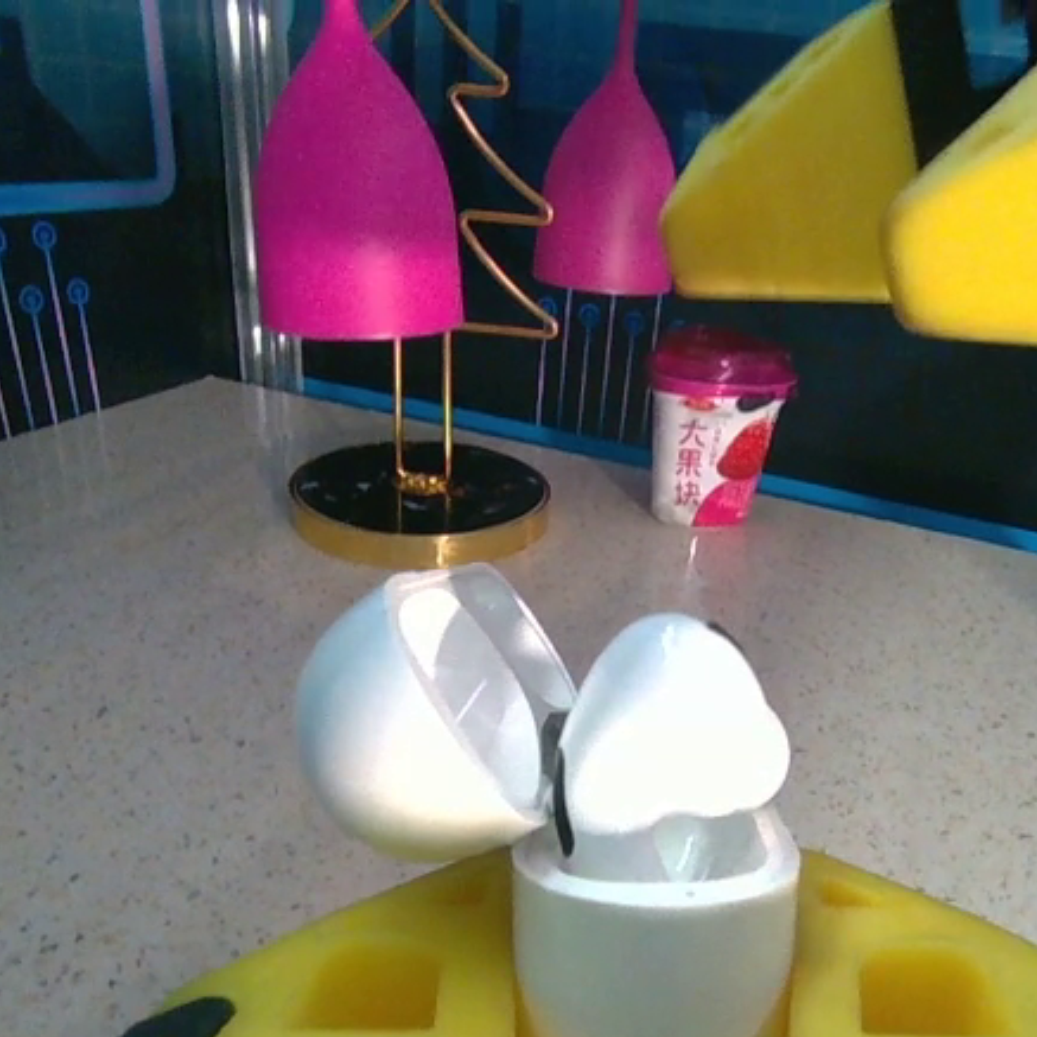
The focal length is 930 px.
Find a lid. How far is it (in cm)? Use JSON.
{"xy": [444, 729], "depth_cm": 5.9}
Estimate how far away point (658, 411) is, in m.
0.559
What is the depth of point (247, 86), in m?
0.710
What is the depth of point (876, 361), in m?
0.664
